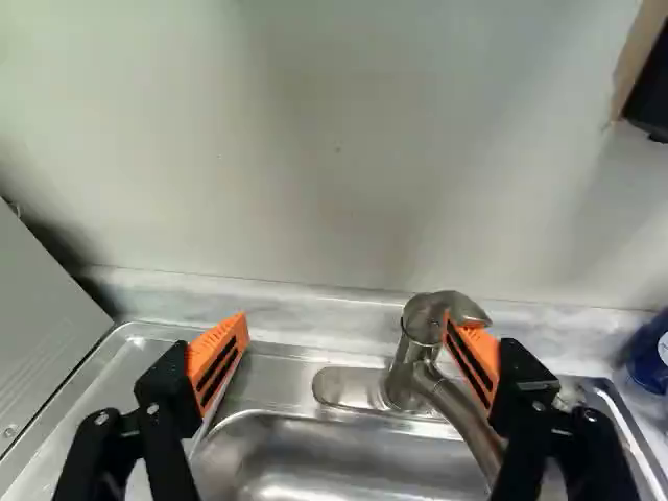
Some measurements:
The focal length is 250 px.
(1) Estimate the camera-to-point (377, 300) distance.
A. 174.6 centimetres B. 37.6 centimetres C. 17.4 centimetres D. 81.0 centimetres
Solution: B. 37.6 centimetres
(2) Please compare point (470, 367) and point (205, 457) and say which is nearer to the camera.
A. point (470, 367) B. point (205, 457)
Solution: A. point (470, 367)
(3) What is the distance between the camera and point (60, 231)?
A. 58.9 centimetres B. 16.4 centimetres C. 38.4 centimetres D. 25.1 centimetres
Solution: C. 38.4 centimetres
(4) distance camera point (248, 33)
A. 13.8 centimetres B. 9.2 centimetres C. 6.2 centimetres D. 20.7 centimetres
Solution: D. 20.7 centimetres
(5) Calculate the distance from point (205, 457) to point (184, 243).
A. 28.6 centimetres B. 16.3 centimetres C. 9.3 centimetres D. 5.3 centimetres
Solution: A. 28.6 centimetres
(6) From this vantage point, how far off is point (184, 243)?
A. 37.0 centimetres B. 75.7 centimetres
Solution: A. 37.0 centimetres
